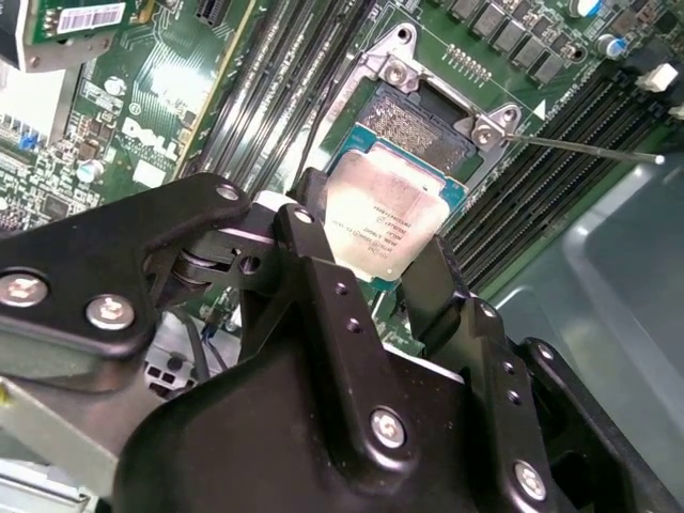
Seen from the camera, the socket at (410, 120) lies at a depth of 0.18 m.
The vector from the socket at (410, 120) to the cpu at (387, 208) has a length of 0.05 m.
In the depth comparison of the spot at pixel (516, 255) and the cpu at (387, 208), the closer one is the cpu at (387, 208).
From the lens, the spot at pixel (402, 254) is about 0.16 m away.
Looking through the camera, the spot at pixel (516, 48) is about 0.16 m away.
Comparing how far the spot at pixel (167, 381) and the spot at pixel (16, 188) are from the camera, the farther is the spot at pixel (167, 381).
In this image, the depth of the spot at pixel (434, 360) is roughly 0.12 m.
